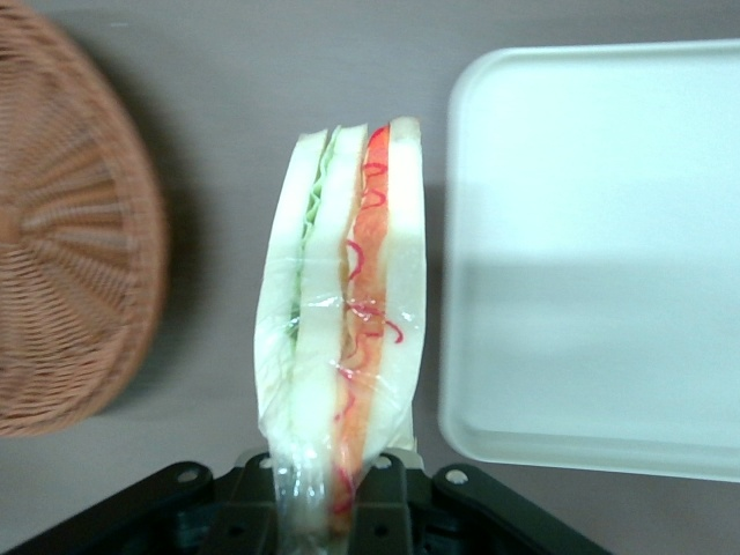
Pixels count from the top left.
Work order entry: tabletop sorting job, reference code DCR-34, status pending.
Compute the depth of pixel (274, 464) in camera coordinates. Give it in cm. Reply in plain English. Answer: Close to 11.4 cm.
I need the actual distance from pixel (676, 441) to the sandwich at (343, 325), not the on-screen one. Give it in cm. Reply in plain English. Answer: Best guess: 29.1 cm.
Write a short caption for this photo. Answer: Gripper holding a wrapped sandwich
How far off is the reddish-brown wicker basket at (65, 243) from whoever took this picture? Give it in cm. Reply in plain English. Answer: It's 31.8 cm away.
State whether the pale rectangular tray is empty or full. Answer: Empty
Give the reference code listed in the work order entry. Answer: DCR-34
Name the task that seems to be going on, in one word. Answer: Grasping
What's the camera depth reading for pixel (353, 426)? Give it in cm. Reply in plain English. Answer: About 11.2 cm.
